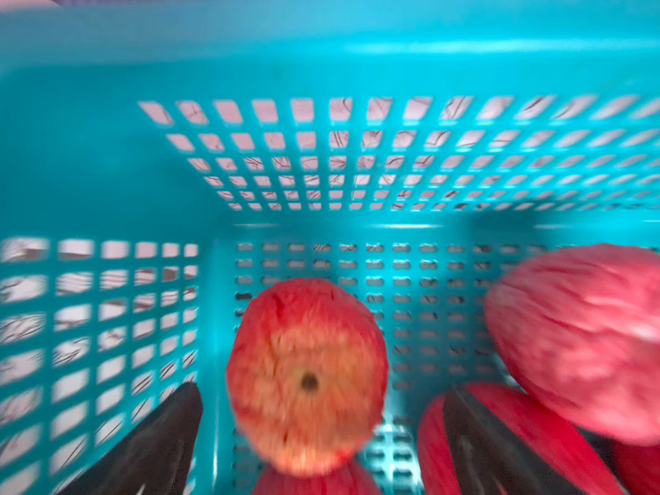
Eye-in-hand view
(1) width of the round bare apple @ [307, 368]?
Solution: Looks like 6.0 cm.
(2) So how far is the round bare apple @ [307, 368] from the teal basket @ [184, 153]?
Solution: The distance is about 8.5 cm.
